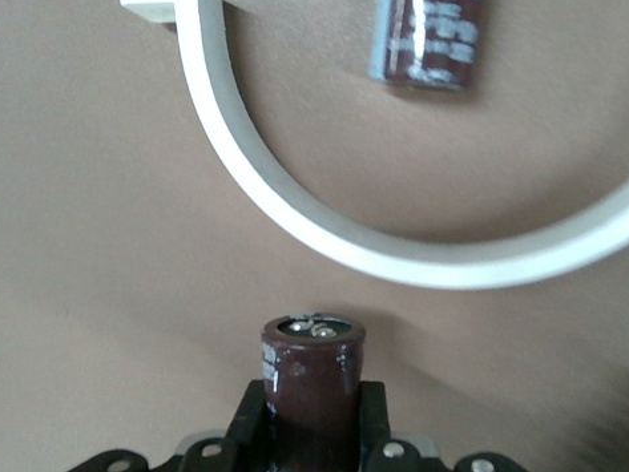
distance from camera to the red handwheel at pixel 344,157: no red handwheel in view
